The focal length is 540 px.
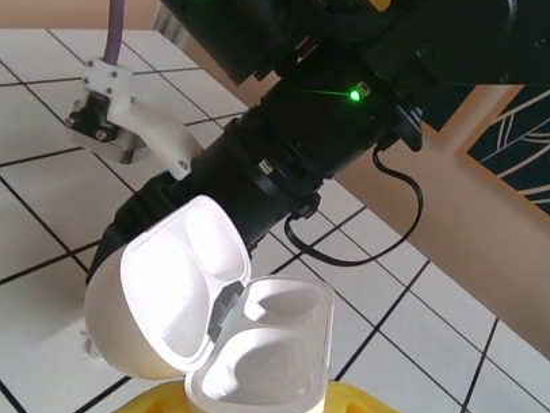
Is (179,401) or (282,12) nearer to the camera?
(179,401)

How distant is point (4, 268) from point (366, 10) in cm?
27.1

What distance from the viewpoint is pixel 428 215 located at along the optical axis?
719mm

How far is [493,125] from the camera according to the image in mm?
659

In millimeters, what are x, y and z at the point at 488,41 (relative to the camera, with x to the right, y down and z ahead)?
(81, -63, 213)

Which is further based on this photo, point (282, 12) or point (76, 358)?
point (76, 358)

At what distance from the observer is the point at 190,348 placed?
8.2cm

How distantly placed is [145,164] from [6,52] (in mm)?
193

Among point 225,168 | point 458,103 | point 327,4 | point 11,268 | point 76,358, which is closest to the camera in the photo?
point 327,4

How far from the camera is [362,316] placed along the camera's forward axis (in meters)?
0.506

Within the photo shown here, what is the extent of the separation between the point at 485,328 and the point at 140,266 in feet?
1.951

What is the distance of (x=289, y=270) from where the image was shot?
1.650 ft

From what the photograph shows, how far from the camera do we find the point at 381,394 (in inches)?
17.21

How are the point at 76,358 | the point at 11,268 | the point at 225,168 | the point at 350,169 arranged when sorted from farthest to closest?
1. the point at 350,169
2. the point at 11,268
3. the point at 76,358
4. the point at 225,168

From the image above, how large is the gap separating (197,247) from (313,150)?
162 mm

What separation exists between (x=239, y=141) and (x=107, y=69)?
75 mm

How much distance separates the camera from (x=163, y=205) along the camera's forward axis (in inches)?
10.19

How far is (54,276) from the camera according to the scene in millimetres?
356

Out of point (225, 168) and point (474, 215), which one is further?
point (474, 215)

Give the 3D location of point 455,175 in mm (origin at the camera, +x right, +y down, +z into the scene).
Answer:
(226, -39, 691)

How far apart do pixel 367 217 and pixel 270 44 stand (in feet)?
1.441

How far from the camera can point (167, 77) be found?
678mm

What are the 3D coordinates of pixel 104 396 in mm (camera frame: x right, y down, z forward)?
(-102, 114, 310)
